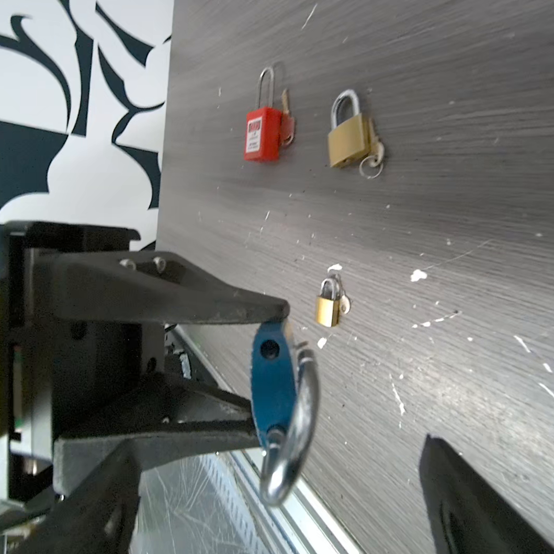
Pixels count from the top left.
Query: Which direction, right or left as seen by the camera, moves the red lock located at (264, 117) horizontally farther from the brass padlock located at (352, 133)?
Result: left
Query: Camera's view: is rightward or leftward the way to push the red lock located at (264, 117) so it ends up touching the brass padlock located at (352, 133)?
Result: rightward
